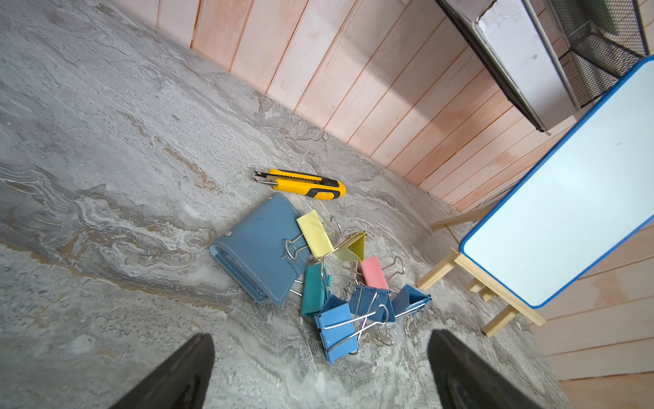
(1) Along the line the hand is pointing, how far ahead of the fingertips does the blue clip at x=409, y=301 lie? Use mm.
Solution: 142 mm.
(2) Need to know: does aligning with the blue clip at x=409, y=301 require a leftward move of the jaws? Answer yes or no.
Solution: No.
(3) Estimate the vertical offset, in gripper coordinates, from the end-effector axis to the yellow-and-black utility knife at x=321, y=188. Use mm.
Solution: Down 37 mm.
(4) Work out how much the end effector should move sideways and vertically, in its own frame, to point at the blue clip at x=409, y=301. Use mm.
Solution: Right 110 mm, down 135 mm.
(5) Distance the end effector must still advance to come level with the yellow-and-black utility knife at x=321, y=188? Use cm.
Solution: 24.6 cm.
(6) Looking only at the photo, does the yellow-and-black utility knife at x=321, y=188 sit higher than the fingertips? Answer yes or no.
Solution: Yes.
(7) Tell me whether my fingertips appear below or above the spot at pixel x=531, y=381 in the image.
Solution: Above.
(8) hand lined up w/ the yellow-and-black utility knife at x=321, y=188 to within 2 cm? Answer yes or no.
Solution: No.
